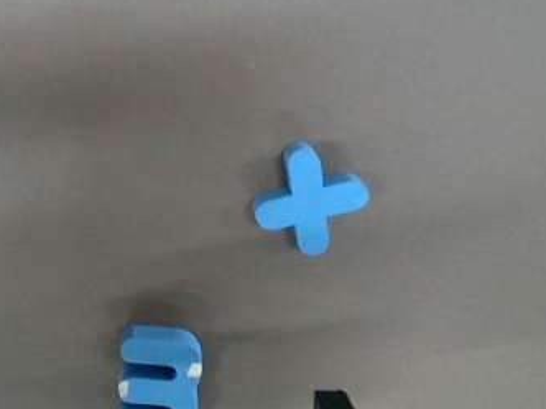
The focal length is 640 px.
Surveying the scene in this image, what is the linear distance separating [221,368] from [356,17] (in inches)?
4.21

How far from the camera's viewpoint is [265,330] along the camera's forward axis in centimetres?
18.9

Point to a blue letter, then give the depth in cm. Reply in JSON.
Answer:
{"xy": [161, 388], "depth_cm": 18.4}

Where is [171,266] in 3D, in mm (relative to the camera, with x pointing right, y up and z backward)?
(-29, -18, -179)

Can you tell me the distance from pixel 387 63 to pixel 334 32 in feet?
0.052

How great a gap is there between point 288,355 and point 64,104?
97mm

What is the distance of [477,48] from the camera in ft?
0.554

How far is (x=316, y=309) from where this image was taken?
0.189 m

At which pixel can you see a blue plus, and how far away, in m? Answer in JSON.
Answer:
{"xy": [308, 197], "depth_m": 0.170}

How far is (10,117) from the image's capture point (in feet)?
0.522

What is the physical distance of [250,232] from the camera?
0.178m

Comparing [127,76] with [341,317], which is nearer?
[127,76]

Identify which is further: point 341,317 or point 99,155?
point 341,317

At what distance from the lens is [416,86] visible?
170 millimetres

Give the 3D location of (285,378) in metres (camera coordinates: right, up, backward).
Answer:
(0.003, -0.052, -0.195)

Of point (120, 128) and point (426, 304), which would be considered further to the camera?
point (426, 304)

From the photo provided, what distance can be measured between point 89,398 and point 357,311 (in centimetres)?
8.4

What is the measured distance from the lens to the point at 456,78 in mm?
171

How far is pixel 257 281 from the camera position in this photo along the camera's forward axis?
0.602 feet
